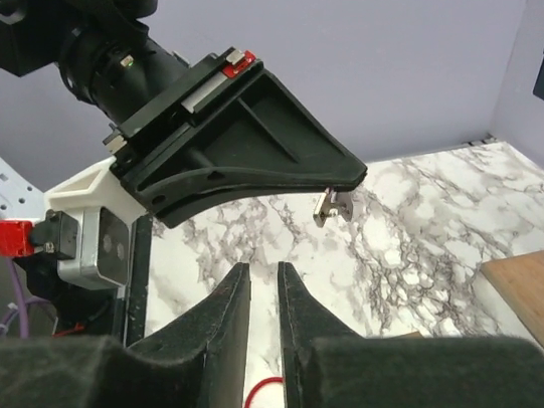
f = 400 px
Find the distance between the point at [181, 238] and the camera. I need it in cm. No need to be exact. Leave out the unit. 63
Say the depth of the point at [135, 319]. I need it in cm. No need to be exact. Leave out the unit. 52
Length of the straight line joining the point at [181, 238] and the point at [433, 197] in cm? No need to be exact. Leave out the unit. 43
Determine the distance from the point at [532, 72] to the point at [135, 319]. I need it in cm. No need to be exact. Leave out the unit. 79
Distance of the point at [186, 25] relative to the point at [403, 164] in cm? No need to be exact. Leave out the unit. 45
